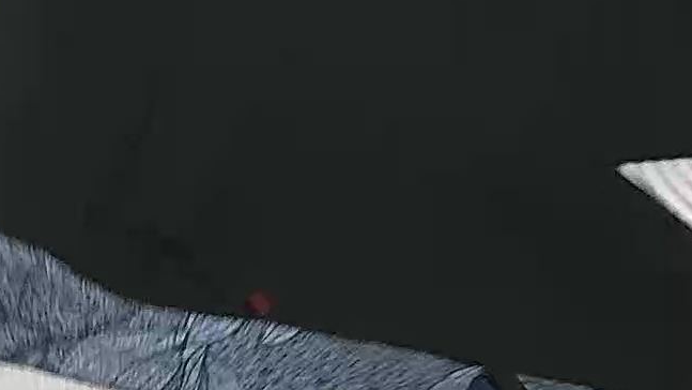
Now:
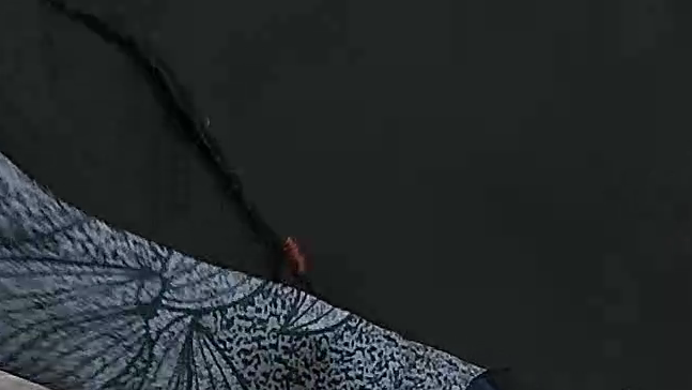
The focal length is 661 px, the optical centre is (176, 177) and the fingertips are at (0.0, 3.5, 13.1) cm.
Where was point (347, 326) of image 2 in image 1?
[297, 337]
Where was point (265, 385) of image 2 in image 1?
[252, 376]
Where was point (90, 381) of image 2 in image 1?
[153, 388]
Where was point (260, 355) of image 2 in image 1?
[246, 361]
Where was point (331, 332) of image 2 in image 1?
[287, 343]
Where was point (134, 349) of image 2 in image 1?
[174, 368]
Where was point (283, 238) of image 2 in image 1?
[250, 294]
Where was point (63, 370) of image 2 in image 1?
[138, 384]
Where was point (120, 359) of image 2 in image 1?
[167, 374]
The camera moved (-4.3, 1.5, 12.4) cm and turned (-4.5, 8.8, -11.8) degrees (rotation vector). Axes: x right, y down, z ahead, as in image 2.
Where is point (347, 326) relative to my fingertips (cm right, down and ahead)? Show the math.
Same point in image 1: (297, 337)
Lens distortion: small
Without the rotation = (297, 337) rotated by (4.5, -8.8, 11.8) degrees = (165, 292)
Parallax in x = 165 - 347 = -182 px
Pixels from centre = 165 - 176 = -11 px
Depth = (focal length * move right - pixels from centre * move ahead) / parallax = (661 * (-4.3) - (-11) * 12.4) / (-182) = (-2842.3 - (-136.4)) / (-182) = -2705.9 / (-182) = 14.9 cm
Right of the camera ≈ 4.0 cm
Down from the camera ≈ 3.5 cm
Offset = (right, down, depth) - fingertips = (4.0, 3.5, 14.9) - (0.0, 3.5, 13.1) = (4.0, 0.0, 1.8) cm
Between the fingers? no
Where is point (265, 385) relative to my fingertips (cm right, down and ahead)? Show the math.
Same point in image 1: (252, 376)
Lens distortion: small
Without the rotation = (252, 376) rotated by (4.5, -8.8, 11.8) degrees = (114, 321)
Parallax in x = 114 - 265 = -151 px
Pixels from centre = 114 - 176 = -62 px
Depth = (focal length * move right - pixels from centre * move ahead) / parallax = (661 * (-4.3) - (-62) * 12.4) / (-151) = (-2842.3 - (-768.8)) / (-151) = -2073.5 / (-151) = 13.7 cm
Right of the camera ≈ 1.9 cm
Down from the camera ≈ 4.5 cm
Offset = (right, down, depth) - fingertips = (1.9, 4.5, 13.7) - (0.0, 3.5, 13.1) = (1.9, 1.0, 0.6) cm
Between the fingers? maybe
